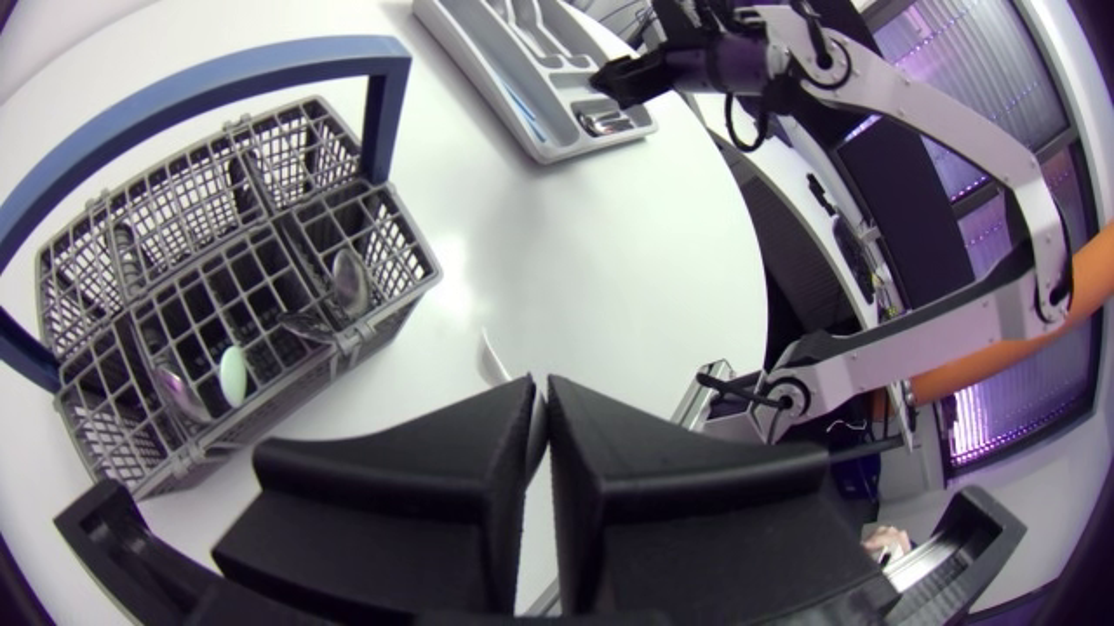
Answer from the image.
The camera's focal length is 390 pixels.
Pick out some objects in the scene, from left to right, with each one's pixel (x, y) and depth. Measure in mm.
- metal spoon: [308, 327], 148 mm
- metal spoon: [350, 280], 152 mm

